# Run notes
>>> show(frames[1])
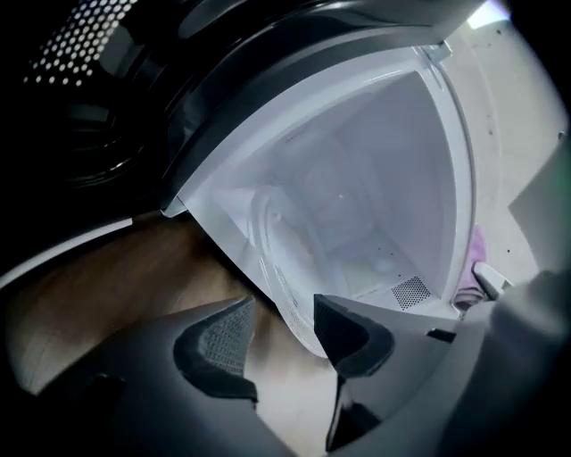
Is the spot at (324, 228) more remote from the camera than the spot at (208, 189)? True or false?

true

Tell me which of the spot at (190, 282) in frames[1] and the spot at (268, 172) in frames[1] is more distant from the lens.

spot at (268, 172) in frames[1]

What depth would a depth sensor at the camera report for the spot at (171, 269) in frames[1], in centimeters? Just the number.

8.4

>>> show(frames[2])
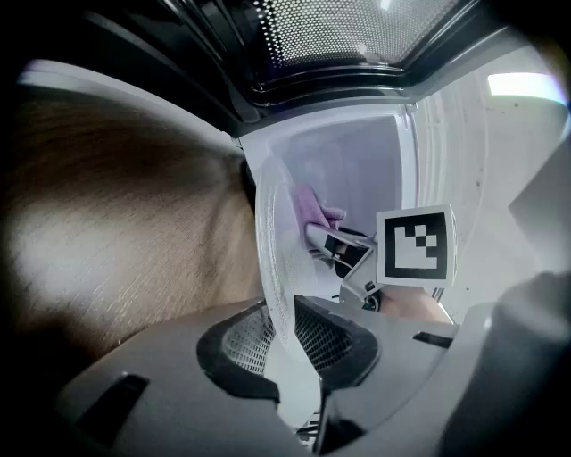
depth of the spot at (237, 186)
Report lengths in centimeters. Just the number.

16.8

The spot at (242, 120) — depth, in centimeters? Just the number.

10.1

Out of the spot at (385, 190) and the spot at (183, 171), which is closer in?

spot at (183, 171)

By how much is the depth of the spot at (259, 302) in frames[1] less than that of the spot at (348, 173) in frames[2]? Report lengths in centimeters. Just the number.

21.7

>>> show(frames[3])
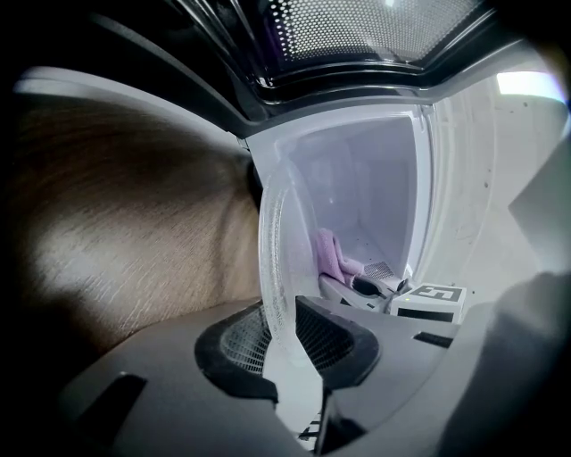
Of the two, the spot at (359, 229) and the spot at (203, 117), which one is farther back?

spot at (359, 229)

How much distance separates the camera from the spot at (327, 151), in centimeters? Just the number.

35.1

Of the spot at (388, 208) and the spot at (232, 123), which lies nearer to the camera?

spot at (232, 123)

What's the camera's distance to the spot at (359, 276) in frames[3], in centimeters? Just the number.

19.1

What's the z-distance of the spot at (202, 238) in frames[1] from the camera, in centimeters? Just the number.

12.3

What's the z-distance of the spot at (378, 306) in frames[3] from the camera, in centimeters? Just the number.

13.0

